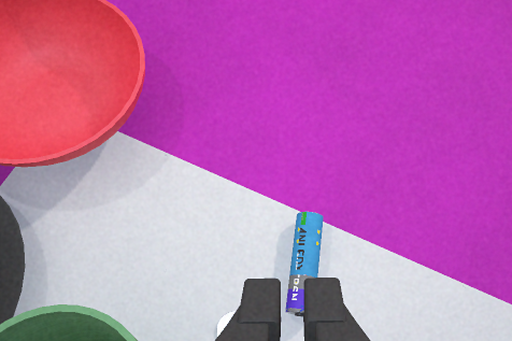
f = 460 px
[request] Distance, please: fingertips to the bowl at (50, 75). Give it in metres. A rough figure will do.
[reply] 0.33 metres
[request] Gripper pointing at the battery with under 0.05 metres of offset from its axis?
[reply] no
[request] Looking at this frame, how far are the fingertips from the spot at pixel (363, 196), in metres? A rough figure will do.
[reply] 0.23 metres
[request] What is the lateral distance, with direction, from the gripper tips to the spot at pixel (410, 152), in metres? A rough figure will do.
[reply] right by 0.09 metres
[request] Is it a move to the right to line the TCP up with the spot at pixel (431, 182)?
[reply] yes
[request] Forward distance along the gripper's axis, fingertips to the battery, in metres? A rough figure will do.
[reply] 0.17 metres
[request] How much farther forward along the approach axis is the spot at pixel (410, 152) than the fingertips, in metres? A rough figure will do.
[reply] 0.25 metres
